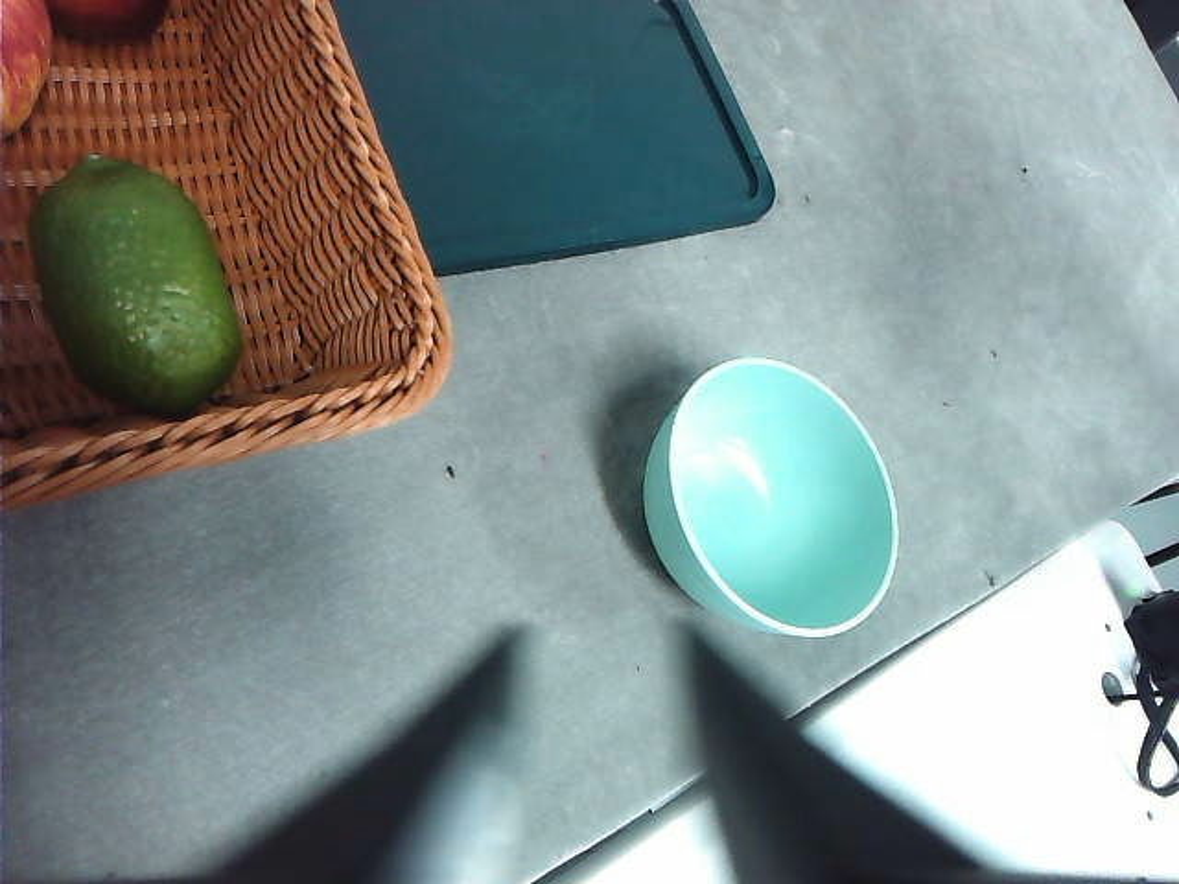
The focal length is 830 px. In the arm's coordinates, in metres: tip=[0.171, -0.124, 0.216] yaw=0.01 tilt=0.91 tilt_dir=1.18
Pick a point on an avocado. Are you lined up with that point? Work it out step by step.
Avocado: at (131, 284)
Going straight down, the gripper lands at: (347, 765)
Error right in the picture ≈ -0.090 m
Error up in the picture ≈ 0.124 m
Picture right, in the arm's axes = (cos(yaw), sin(yaw)) = (cos(0.01), sin(0.01)) = (1.000, 0.010)
Picture up, in the arm's axes = (-sin(yaw), cos(yaw)) = (-0.010, 1.000)
Move = error right × picture right + error up × picture up = -0.090 × (1.000, 0.010) + 0.124 × (-0.010, 1.000) = (-0.091, 0.123) m
Goal = tip + move = (0.171, -0.124) + (-0.091, 0.123) = (0.080, -0.001) m
Distance to move = √((-0.091)² + 0.123²) = 0.153 m
Lined up (within 0.02 m)? 0.153 ≥ 0.02, so no
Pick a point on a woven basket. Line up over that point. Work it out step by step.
Woven basket: at (350, 277)
Going straight down, the gripper lands at: (347, 765)
Error right in the picture ≈ -0.028 m
Error up in the picture ≈ 0.159 m
Picture right, in the arm's axes = (cos(yaw), sin(yaw)) = (cos(0.01), sin(0.01)) = (1.000, 0.010)
Picture up, in the arm's axes = (-sin(yaw), cos(yaw)) = (-0.010, 1.000)
Move = error right × picture right + error up × picture up = -0.028 × (1.000, 0.010) + 0.159 × (-0.010, 1.000) = (-0.030, 0.159) m
Goal = tip + move = (0.171, -0.124) + (-0.030, 0.159) = (0.141, 0.035) m
Distance to move = √((-0.030)² + 0.159²) = 0.162 m
Lined up before the move (within 0.02 m)? 0.162 ≥ 0.02, so no
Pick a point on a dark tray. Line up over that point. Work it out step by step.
Dark tray: at (551, 127)
Going straight down, the gripper lands at: (347, 765)
Error right in the picture ≈ 0.059 m
Error up in the picture ≈ 0.299 m
Picture right, in the arm's axes = (cos(yaw), sin(yaw)) = (cos(0.01), sin(0.01)) = (1.000, 0.010)
Picture up, in the arm's axes = (-sin(yaw), cos(yaw)) = (-0.010, 1.000)
Move = error right × picture right + error up × picture up = 0.059 × (1.000, 0.010) + 0.299 × (-0.010, 1.000) = (0.056, 0.300) m
Goal = tip + move = (0.171, -0.124) + (0.056, 0.300) = (0.227, 0.176) m
Distance to move = √(0.056² + 0.300²) = 0.305 m
Lined up before the move (within 0.02 m)? 0.305 ≥ 0.02, so no
